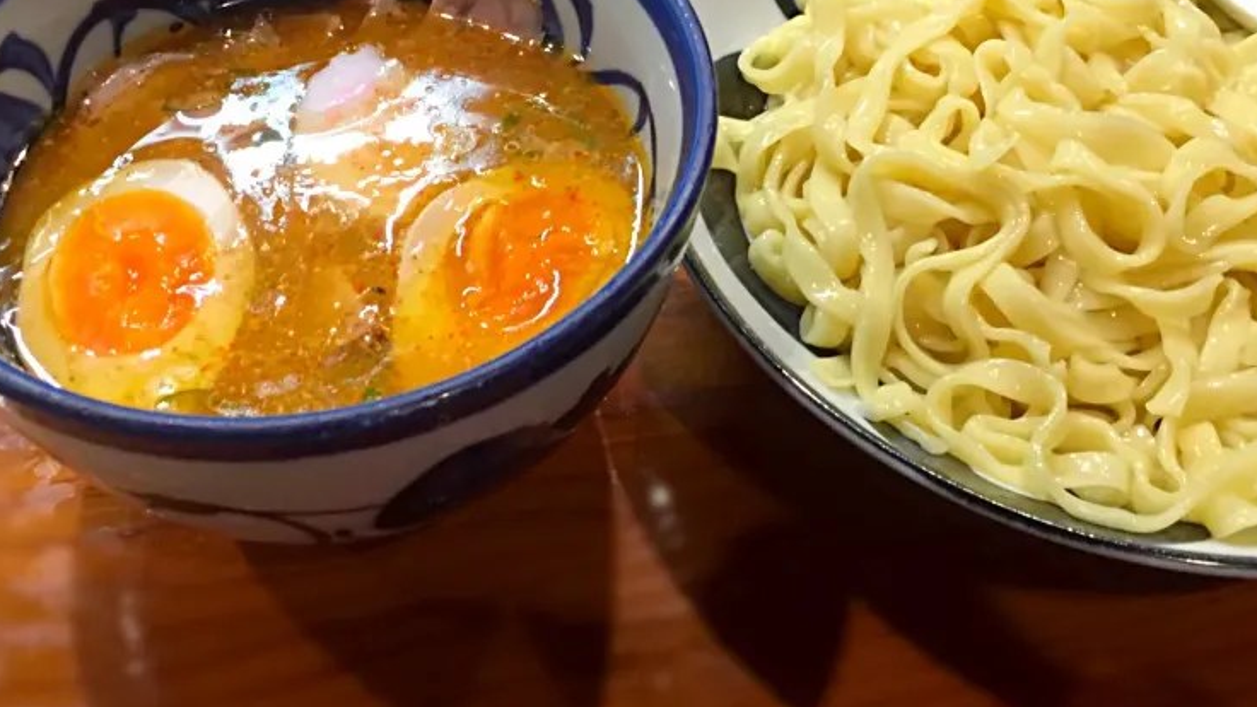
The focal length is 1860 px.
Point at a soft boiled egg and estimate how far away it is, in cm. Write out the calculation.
Location: (135, 284)
Endpoints: (58, 383), (216, 178)
Span in pixels = sqrt((216 - 58)^2 + (383 - 178)^2) = 259 px
True span ≈ 5.1 cm
Depth = focal length * true span / span in pixels = 1860 * 5.1 / 259 = 36.6 cm
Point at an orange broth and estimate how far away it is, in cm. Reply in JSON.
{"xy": [345, 202], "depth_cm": 38.6}
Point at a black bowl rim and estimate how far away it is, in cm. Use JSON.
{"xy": [958, 492], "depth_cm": 35.8}
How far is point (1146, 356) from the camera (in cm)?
43.2
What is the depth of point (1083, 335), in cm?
42.9
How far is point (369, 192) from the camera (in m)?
0.39
